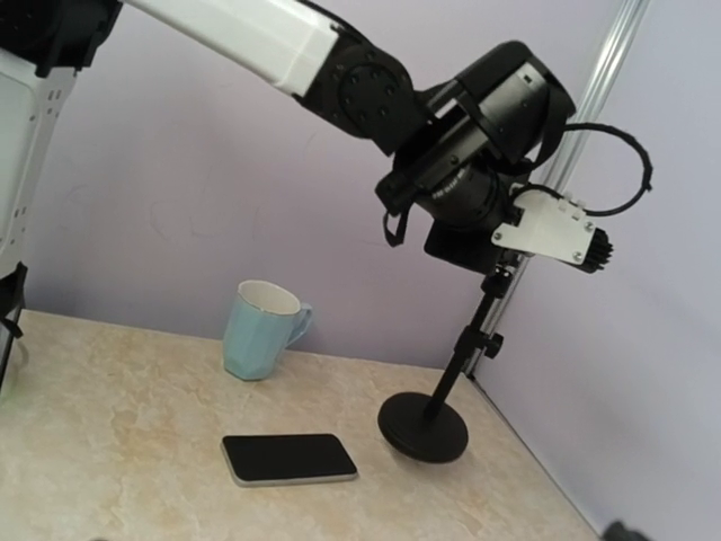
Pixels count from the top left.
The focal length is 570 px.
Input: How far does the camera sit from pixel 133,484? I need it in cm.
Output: About 49.9 cm.
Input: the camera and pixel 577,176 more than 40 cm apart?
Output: Yes.
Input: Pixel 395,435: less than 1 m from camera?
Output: Yes.
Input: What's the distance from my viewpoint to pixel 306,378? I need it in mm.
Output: About 787 mm.
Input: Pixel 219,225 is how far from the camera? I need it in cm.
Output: About 76.5 cm.
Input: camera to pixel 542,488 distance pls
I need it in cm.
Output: About 74.2 cm.
